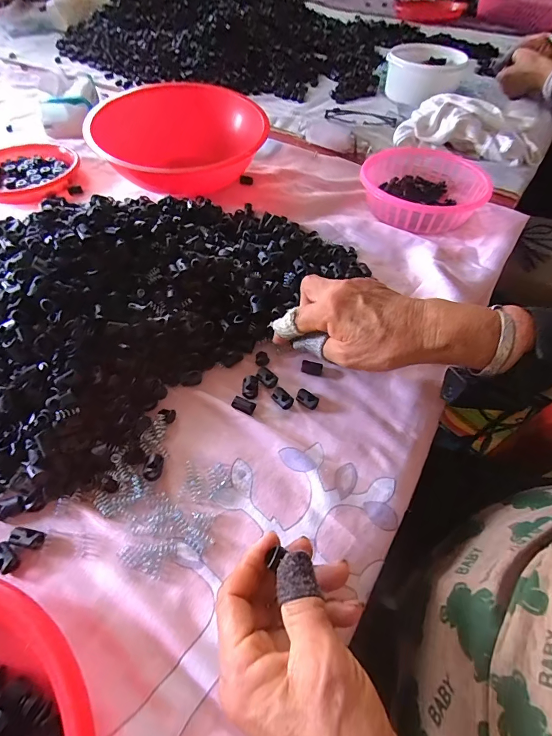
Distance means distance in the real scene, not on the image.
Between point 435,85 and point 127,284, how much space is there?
0.853 m

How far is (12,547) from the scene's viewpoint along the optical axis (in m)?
0.250

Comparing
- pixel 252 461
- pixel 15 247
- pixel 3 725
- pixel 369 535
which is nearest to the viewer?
pixel 3 725

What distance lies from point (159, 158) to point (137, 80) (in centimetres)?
45.4

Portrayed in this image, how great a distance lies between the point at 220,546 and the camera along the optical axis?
260 millimetres

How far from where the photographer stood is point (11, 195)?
1.733ft

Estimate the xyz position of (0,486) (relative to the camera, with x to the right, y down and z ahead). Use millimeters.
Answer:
(-205, 88, 276)

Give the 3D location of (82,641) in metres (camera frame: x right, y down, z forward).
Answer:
(-0.117, 0.164, 0.223)

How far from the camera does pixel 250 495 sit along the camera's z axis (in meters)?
0.282

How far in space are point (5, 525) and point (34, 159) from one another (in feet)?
1.897

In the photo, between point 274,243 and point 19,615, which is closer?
point 19,615

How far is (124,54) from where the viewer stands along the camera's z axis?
906 millimetres

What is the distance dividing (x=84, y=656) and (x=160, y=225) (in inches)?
14.56

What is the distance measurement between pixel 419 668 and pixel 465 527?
0.357 feet

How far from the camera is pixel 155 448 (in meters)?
0.300

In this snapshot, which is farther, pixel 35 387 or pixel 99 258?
pixel 99 258

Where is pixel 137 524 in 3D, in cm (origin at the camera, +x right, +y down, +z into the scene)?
(-9.9, 11.2, 26.5)

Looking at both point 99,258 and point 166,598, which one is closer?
point 166,598

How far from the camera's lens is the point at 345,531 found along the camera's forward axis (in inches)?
10.52

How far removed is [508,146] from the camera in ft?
2.121

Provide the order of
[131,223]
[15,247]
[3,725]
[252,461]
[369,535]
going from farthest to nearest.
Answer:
[131,223]
[15,247]
[252,461]
[369,535]
[3,725]

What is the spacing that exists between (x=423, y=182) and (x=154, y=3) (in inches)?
42.16

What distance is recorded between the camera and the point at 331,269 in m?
0.398
